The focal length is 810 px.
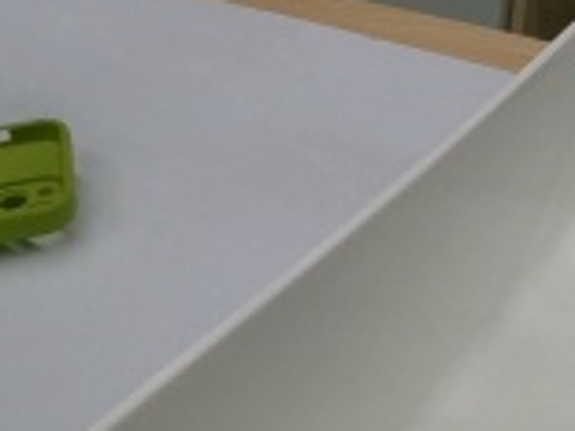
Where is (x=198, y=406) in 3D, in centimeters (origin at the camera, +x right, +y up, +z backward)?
(-1.7, -3.6, -14.9)

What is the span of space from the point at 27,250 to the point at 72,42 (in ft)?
0.747

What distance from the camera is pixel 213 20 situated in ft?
1.762

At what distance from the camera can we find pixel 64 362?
275 millimetres

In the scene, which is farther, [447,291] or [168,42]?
[168,42]

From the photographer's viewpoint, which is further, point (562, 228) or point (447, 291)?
point (562, 228)

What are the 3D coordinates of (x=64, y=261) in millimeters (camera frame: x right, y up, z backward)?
(-91, -19, -324)

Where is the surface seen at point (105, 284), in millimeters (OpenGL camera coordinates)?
(-71, -27, -311)

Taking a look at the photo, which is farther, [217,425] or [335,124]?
[335,124]

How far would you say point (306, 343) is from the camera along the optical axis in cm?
17.5

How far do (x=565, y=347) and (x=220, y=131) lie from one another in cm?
20.5

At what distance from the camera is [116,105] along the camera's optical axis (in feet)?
1.444

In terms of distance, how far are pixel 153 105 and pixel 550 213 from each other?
225mm

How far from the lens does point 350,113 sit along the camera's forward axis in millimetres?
420

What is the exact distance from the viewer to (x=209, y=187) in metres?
0.367

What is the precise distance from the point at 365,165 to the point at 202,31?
19.5cm

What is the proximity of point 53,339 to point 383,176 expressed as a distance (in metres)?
0.165

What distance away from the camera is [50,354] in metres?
0.279

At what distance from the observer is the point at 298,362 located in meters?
0.175

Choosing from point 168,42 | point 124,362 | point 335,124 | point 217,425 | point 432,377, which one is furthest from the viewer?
point 168,42

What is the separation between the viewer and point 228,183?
36.8cm

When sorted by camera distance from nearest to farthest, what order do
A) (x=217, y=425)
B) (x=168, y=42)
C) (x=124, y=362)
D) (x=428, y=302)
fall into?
(x=217, y=425) → (x=428, y=302) → (x=124, y=362) → (x=168, y=42)

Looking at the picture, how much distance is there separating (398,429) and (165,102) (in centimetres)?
25.9
